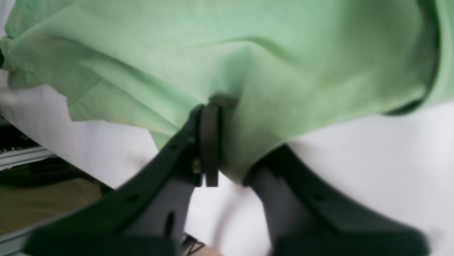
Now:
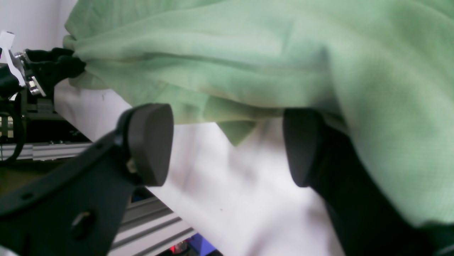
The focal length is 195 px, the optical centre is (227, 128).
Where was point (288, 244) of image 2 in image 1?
[242, 219]
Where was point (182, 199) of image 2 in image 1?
hidden
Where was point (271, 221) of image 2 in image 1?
[227, 202]
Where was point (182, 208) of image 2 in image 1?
hidden
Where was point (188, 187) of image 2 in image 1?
hidden
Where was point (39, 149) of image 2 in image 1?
out of view
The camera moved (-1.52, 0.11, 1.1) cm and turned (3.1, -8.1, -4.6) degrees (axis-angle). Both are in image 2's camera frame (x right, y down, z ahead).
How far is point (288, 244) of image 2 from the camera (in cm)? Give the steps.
Same point in image 1: (242, 219)
Lens distortion: small
Corrected for the turn = (242, 219) rotated by (-3.1, 8.1, 4.6) degrees = (263, 236)
Disparity in x = 263 - 288 = -25 px
Pixels from centre = 263 - 227 = 36 px
Depth = (focal length * move right - pixels from centre * move ahead) / disparity = (195 * (-1.52) - 36 * 1.1) / (-25) = (-296.4 - 39.6) / (-25) = -336 / (-25) = 13.4 cm
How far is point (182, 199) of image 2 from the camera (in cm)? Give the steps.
Same point in image 1: hidden, so can't triangulate
Depth ~ 19.8 cm
